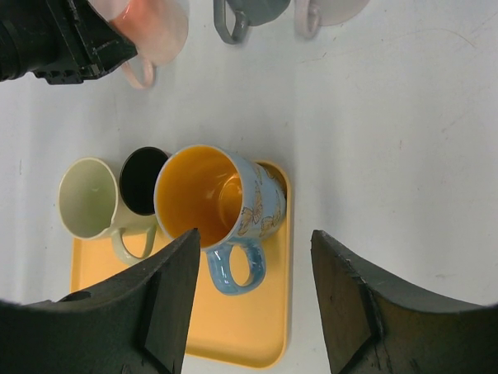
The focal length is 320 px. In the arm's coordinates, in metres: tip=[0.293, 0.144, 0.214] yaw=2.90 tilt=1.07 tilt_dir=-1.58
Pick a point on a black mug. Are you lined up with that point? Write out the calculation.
Black mug: pixel (252, 12)
Where the gripper would land, going straight down: (332, 239)
Error right in the picture: about -0.072 m
Error up in the picture: about 0.251 m
Picture right, in the arm's axes = (cos(yaw), sin(yaw)) = (cos(2.90), sin(2.90)) = (-0.971, 0.239)
Picture up, in the arm's axes = (-sin(yaw), cos(yaw)) = (-0.239, -0.971)
Move = error right * picture right + error up * picture up = -0.072 * (-0.971, 0.239) + 0.251 * (-0.239, -0.971) = (0.010, -0.261) m
Target = tip + move = (0.293, 0.144) + (0.010, -0.261) = (0.303, -0.117) m
Length of the move = sqrt(0.010^2 + (-0.261)^2) = 0.261 m
Lined up (within 0.02 m)? 0.261 >= 0.02, so no
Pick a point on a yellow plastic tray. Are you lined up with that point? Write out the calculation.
Yellow plastic tray: pixel (241, 329)
Where the gripper would land, going straight down: (332, 239)
Error right in the picture: about -0.103 m
Error up in the picture: about -0.099 m
Picture right, in the arm's axes = (cos(yaw), sin(yaw)) = (cos(2.90), sin(2.90)) = (-0.971, 0.239)
Picture up, in the arm's axes = (-sin(yaw), cos(yaw)) = (-0.239, -0.971)
Move = error right * picture right + error up * picture up = -0.103 * (-0.971, 0.239) + (-0.099) * (-0.239, -0.971) = (0.124, 0.072) m
Target = tip + move = (0.293, 0.144) + (0.124, 0.072) = (0.417, 0.216) m
Length of the move = sqrt(0.124^2 + 0.072^2) = 0.143 m
Lined up (within 0.02 m)? 0.143 >= 0.02, so no
